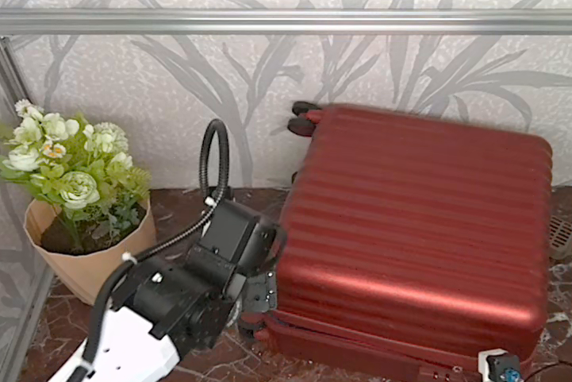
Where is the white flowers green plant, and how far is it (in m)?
(99, 190), 0.869 m
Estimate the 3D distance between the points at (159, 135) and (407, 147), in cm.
51.3
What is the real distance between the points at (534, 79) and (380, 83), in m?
0.285
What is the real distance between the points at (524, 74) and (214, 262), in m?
0.775
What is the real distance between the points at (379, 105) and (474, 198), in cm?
31.6
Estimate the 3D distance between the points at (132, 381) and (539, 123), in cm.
96.6
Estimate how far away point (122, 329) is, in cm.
47.7
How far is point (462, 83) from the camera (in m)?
1.086
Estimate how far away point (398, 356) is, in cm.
84.1
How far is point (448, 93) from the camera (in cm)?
109.7
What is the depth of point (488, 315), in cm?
75.6
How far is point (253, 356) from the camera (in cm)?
99.1
